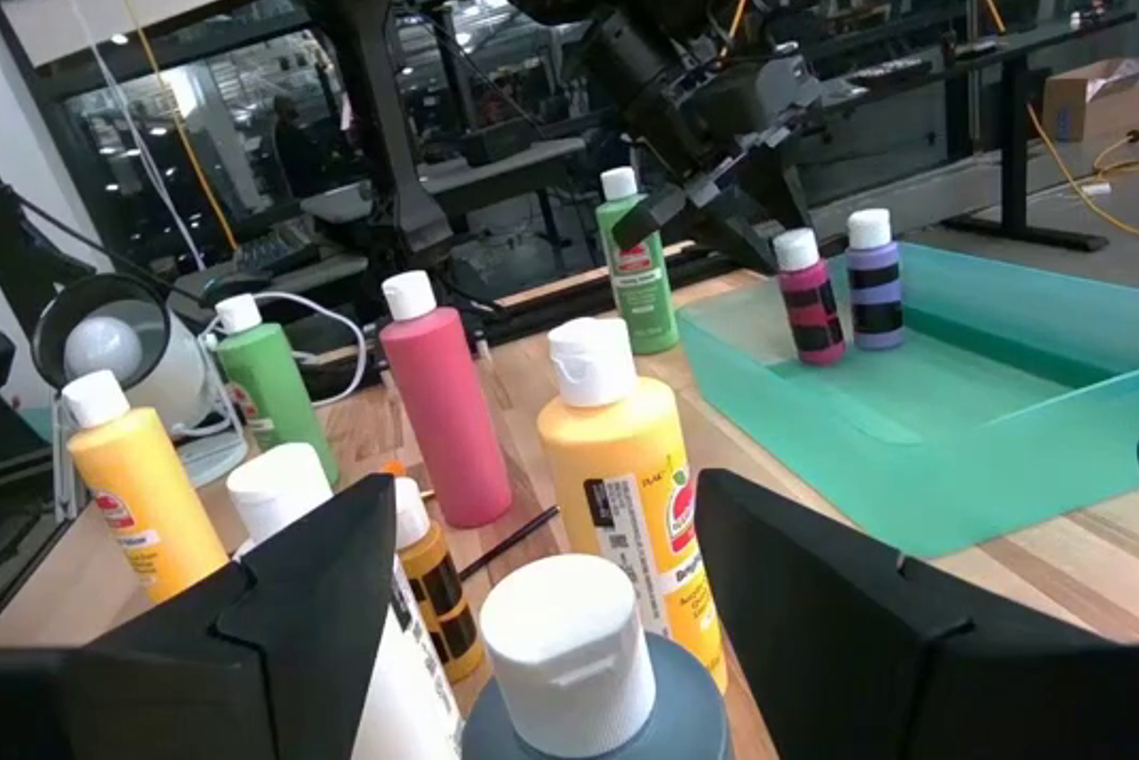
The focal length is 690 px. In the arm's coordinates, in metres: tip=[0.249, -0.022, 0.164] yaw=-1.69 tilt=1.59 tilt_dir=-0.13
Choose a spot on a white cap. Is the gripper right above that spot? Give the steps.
White cap: at (560, 629)
Where the gripper would land: (606, 650)
Error right in the image ≈ -0.008 m
Error up in the image ≈ 0.004 m
Image right, in the arm's axes = (cos(yaw), sin(yaw)) = (cos(-1.69), sin(-1.69)) = (-0.119, -0.993)
Image up, in the arm's axes = (-sin(yaw), cos(yaw)) = (0.993, -0.119)
Move = error right × image right + error up × image up = -0.008 × (-0.119, -0.993) + 0.004 × (0.993, -0.119) = (0.005, 0.007) m
Goal = tip + move = (0.249, -0.022) + (0.005, 0.007) = (0.254, -0.015) m
Distance to move = √(0.005² + 0.007²) = 0.009 m
Lined up (within 0.02 m)? 0.009 < 0.02, so yes
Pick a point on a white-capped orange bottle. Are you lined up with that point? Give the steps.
White-capped orange bottle: at (122, 450)
Where the gripper would land: (606, 650)
Error right in the image ≈ -0.234 m
Error up in the image ≈ 0.241 m
Image right, in the arm's axes = (cos(yaw), sin(yaw)) = (cos(-1.69), sin(-1.69)) = (-0.119, -0.993)
Image up, in the arm's axes = (-sin(yaw), cos(yaw)) = (0.993, -0.119)
Move = error right × image right + error up × image up = -0.234 × (-0.119, -0.993) + 0.241 × (0.993, -0.119) = (0.267, 0.204) m
Goal = tip + move = (0.249, -0.022) + (0.267, 0.204) = (0.516, 0.182) m
Distance to move = √(0.267² + 0.204²) = 0.336 m
Lined up (within 0.02 m)? 0.336 ≥ 0.02, so no
